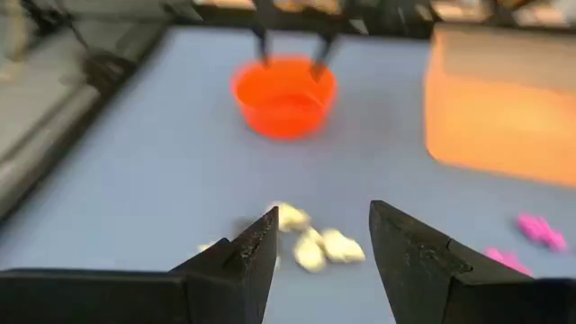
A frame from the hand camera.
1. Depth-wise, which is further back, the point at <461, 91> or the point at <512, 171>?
point at <461, 91>
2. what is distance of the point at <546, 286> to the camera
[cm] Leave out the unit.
3.8
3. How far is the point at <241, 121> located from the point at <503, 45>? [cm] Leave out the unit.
35.8
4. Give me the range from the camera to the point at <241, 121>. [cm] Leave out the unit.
35.7
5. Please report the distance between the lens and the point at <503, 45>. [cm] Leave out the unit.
38.2
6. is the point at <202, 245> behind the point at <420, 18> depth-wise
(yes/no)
no
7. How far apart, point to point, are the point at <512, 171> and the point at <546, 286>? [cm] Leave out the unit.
32.2
